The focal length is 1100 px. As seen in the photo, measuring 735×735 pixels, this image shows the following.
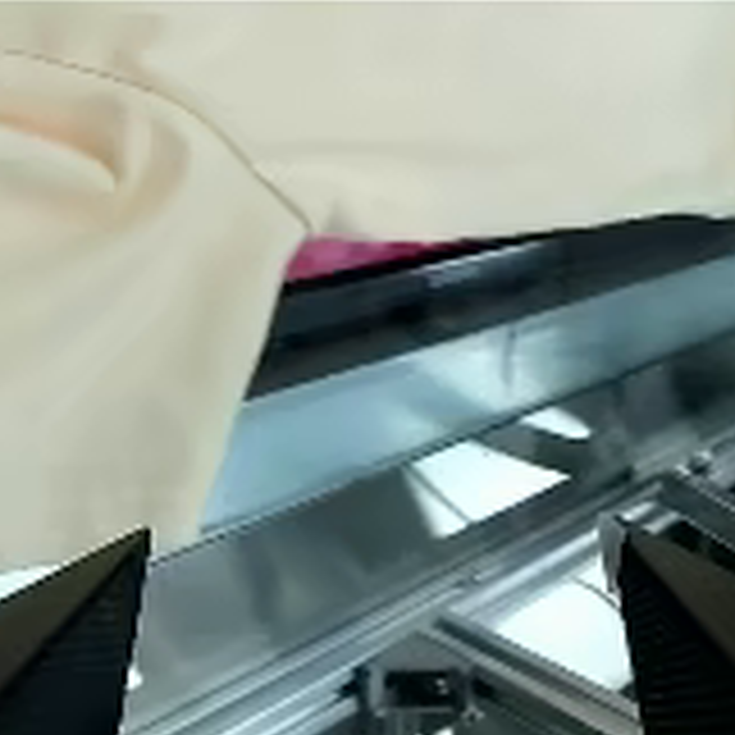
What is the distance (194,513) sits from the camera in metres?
0.324

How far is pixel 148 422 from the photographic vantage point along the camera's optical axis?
1.027ft

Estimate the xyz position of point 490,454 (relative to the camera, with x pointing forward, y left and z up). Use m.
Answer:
(0.438, -0.049, -0.035)

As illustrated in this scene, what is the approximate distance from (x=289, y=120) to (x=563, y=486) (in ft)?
0.729

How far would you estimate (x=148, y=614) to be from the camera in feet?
1.084

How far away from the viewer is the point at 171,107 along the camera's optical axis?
0.302 meters

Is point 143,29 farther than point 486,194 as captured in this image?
No

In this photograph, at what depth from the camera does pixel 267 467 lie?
353mm

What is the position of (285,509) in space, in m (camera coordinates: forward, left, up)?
(0.362, 0.027, -0.047)

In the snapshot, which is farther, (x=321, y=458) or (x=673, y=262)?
(x=673, y=262)

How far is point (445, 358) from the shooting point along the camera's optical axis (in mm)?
406

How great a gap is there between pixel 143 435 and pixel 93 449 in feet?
0.051

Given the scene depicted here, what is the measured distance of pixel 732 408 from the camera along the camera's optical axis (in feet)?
1.918

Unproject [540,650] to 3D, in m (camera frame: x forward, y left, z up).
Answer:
(0.463, -0.074, -0.121)

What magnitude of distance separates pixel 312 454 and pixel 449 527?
0.088m

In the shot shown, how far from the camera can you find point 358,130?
35.9cm

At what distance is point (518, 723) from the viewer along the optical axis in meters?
0.366

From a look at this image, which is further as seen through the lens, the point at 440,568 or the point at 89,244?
the point at 440,568

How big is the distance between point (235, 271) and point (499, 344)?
0.141 m

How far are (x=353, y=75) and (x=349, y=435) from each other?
119mm

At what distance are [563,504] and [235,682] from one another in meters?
0.185
